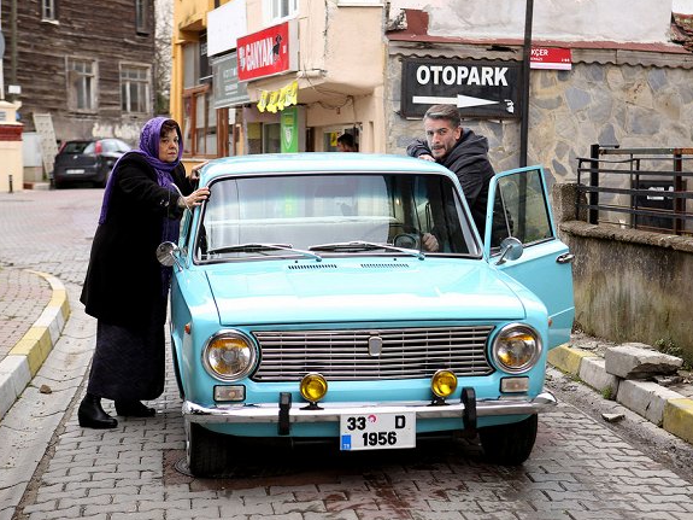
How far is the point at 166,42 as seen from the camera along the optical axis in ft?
175

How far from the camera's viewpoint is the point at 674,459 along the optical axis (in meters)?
6.26

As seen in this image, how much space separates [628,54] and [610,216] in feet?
16.3

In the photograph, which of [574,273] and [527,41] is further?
[527,41]

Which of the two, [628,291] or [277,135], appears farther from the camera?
[277,135]

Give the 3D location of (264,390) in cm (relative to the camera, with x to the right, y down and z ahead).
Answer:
(-38, 60, 507)

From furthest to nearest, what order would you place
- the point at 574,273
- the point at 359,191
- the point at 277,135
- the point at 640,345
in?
the point at 277,135 > the point at 574,273 > the point at 640,345 > the point at 359,191

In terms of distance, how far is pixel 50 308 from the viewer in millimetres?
11046

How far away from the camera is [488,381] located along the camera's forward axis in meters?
5.28

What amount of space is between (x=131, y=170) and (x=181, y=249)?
596mm

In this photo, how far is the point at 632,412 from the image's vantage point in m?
7.31

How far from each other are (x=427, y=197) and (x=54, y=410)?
120 inches

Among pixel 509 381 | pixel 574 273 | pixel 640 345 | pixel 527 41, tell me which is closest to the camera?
pixel 509 381

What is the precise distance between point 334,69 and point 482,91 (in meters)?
2.13

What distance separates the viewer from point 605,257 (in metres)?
9.34

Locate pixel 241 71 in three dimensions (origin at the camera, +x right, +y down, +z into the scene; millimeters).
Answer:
(-1860, -3336, 19502)

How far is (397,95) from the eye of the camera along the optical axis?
1540 centimetres

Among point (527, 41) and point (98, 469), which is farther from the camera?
point (527, 41)

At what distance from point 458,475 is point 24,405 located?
135 inches

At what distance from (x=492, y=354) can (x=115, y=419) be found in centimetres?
270

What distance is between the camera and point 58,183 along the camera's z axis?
116ft

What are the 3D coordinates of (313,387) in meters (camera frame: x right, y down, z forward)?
(-0.15, 0.59, 5.08)

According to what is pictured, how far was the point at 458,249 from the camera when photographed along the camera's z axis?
631 cm
